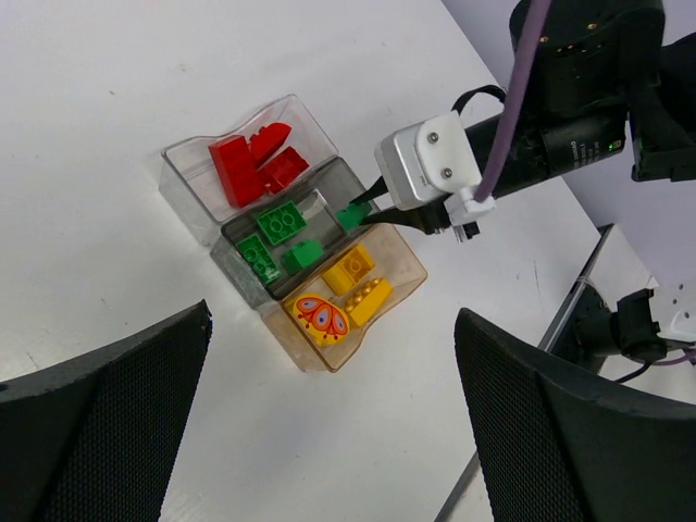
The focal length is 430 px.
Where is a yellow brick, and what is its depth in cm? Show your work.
Position in the image: (342, 277)
Edge pixels: (329, 288), (368, 254)
Apparent size = √((368 - 329)² + (288 - 254)²) = 52 px
Real size ≈ 5.9 cm
Depth = focal length × real size / apparent size = 430 × 5.9 / 52 = 48.8 cm
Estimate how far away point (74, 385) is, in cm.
7.9
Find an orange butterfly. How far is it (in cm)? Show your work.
Position in the image: (322, 315)
Edge pixels: (300, 297), (340, 336)
Apparent size = √((340 - 300)² + (336 - 297)²) = 56 px
Real size ≈ 5.5 cm
Depth = focal length × real size / apparent size = 430 × 5.5 / 56 = 42.2 cm
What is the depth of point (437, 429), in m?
0.491
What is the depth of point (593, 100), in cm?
24.4
